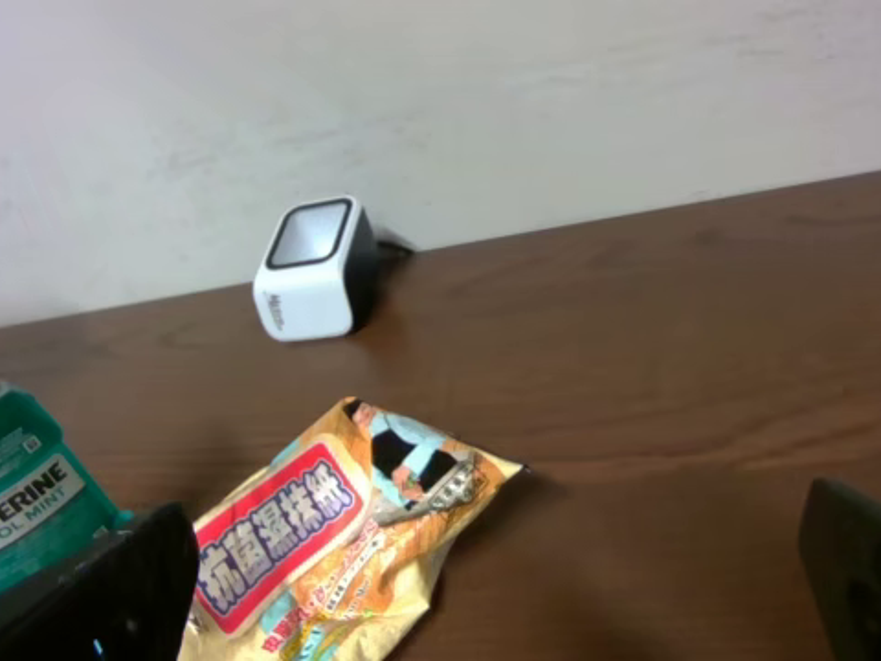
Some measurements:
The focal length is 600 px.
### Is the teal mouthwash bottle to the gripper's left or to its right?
Left.

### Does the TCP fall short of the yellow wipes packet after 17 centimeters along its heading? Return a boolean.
False

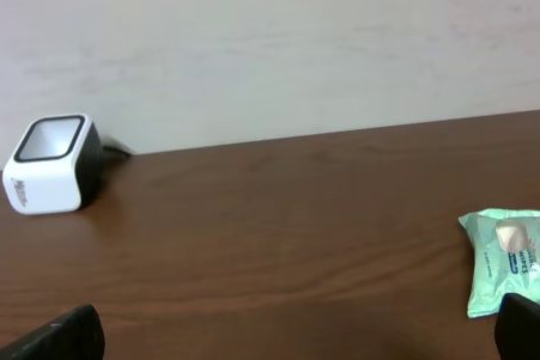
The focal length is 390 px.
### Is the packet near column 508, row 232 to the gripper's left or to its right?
Right.

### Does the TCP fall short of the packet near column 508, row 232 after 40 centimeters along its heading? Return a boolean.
False

